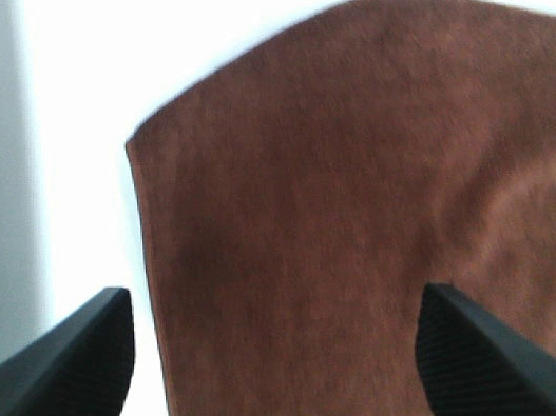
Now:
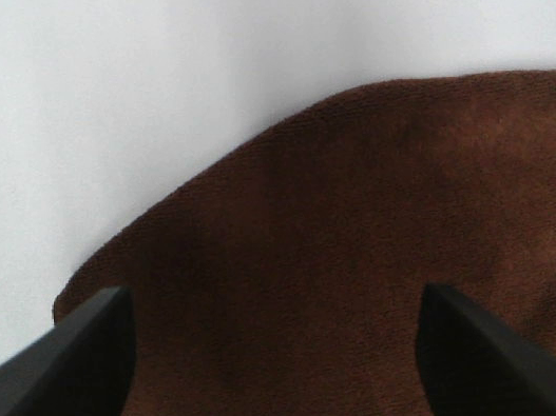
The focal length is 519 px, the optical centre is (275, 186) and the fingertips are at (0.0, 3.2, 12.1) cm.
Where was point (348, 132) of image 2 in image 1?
[340, 34]
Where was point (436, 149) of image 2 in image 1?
[403, 51]
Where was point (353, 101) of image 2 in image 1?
[344, 11]
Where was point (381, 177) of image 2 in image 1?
[363, 73]
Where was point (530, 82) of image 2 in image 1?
[471, 4]
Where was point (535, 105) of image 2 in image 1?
[475, 20]
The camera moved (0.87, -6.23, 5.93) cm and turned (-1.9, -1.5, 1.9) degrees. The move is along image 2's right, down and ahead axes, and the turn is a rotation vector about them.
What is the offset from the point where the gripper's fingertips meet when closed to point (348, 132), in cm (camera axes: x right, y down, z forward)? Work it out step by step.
In image 1: (340, 34)
Lens distortion: small
Corrected for the turn = (340, 34) rotated by (1.9, 1.5, -1.9) degrees = (349, 12)
Parallax in y = 12 - 132 = -120 px
Pixels from centre = 12 - 186 = -174 px
Depth = (focal length · move down - pixels from centre · move ahead) / parallax = (519 · (-6.23) - (-174) · 5.93) / (-120) = (-3233.37 - (-1031.82)) / (-120) = -2201.55 / (-120) = 18.3 cm
Right of the camera = (x - centre x) · depth / focal length = (348 - 275) · 18.3 / 519 = 2.6 cm
Down from the camera = (y - centre y) · depth / focal length = (132 - 186) · 18.3 / 519 = -1.9 cm
From the fingertips = (right, down, depth) - fingertips = (2.6, -1.9, 18.3) - (0.0, 3.2, 12.1) = (2.6, -5.1, 6.2) cm
Is that point where the fingertips would close? no
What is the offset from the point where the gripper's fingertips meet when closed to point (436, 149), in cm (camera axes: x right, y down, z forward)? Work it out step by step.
In image 1: (403, 51)
Lens distortion: small
Corrected for the turn = (403, 51) rotated by (1.9, 1.5, -1.9) degrees = (414, 27)
Parallax in y = 27 - 149 = -122 px
Pixels from centre = 27 - 186 = -159 px
Depth = (focal length · move down - pixels from centre · move ahead) / parallax = (519 · (-6.23) - (-159) · 5.93) / (-122) = (-3233.37 - (-942.87)) / (-122) = -2290.5 / (-122) = 18.8 cm
Right of the camera = (x - centre x) · depth / focal length = (436 - 275) · 18.8 / 519 = 5.8 cm
Down from the camera = (y - centre y) · depth / focal length = (149 - 186) · 18.8 / 519 = -1.3 cm
From the fingertips = (right, down, depth) - fingertips = (5.8, -1.3, 18.8) - (0.0, 3.2, 12.1) = (5.8, -4.5, 6.7) cm
Is that point where the fingertips would close? no
